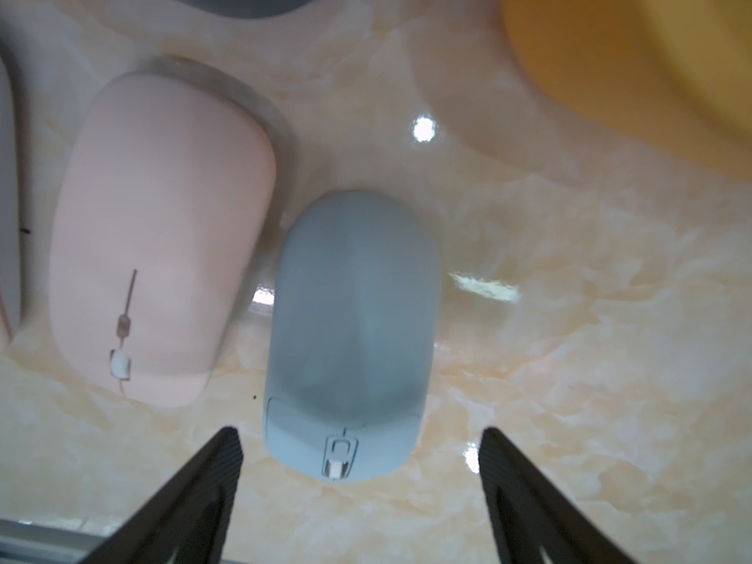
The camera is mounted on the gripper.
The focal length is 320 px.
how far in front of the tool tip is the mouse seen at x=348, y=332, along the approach 1.5 cm
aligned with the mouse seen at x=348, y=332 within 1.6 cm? no
